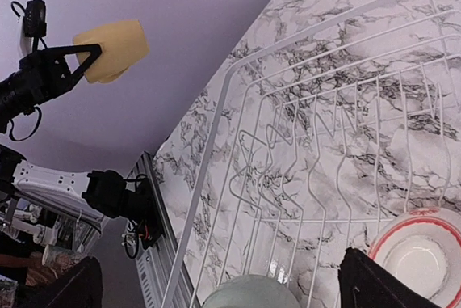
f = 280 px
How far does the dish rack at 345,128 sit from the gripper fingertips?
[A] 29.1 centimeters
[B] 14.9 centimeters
[A] 29.1 centimeters
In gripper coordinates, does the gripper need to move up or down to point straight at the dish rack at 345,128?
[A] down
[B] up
[A] down
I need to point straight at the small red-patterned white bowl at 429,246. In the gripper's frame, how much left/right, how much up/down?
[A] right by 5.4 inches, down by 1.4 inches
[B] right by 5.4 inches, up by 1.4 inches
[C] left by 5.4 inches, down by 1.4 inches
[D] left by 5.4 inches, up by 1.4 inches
[A] right by 5.4 inches, down by 1.4 inches
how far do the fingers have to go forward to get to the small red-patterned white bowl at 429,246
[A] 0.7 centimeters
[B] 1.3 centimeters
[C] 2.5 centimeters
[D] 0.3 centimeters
[C] 2.5 centimeters
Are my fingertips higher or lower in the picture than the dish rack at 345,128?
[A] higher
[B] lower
[B] lower
